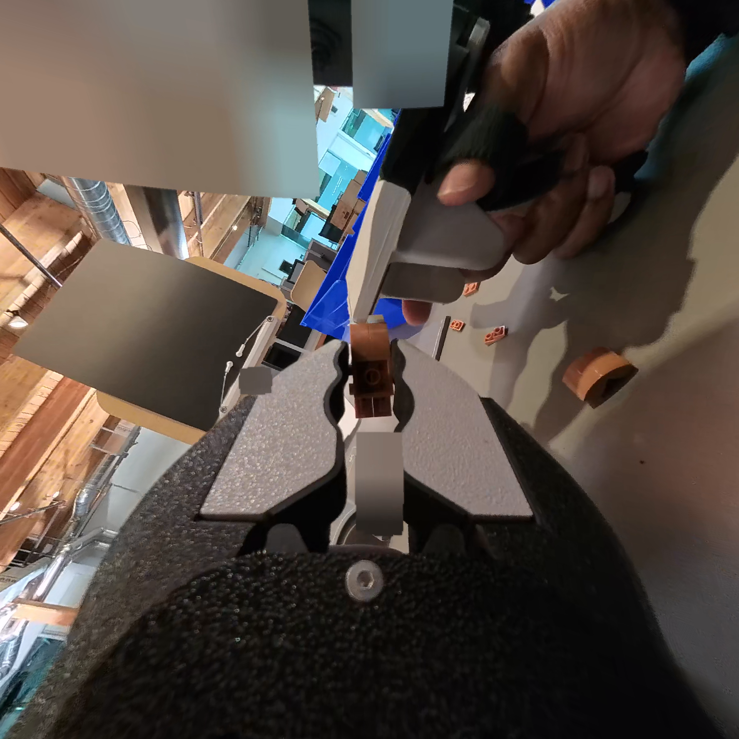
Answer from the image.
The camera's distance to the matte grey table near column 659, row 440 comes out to 10.7 cm.
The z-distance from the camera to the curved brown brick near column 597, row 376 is 12.7 cm.
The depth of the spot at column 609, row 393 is 13.0 cm.
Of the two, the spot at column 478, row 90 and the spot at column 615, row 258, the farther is the spot at column 615, row 258.
